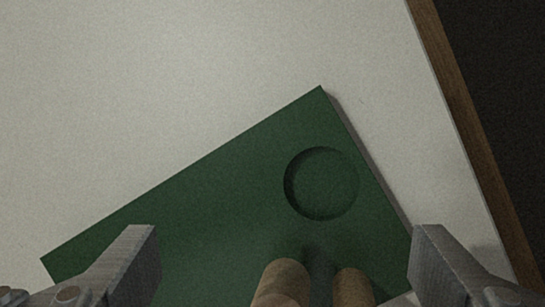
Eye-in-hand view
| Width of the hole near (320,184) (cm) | 4.2 |
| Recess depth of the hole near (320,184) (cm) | 1.1 |
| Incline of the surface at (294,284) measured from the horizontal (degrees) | 90 |
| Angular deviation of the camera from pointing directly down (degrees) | 10 |
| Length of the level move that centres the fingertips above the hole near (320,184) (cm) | 1.1 |
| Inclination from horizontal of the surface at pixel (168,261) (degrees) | 0 |
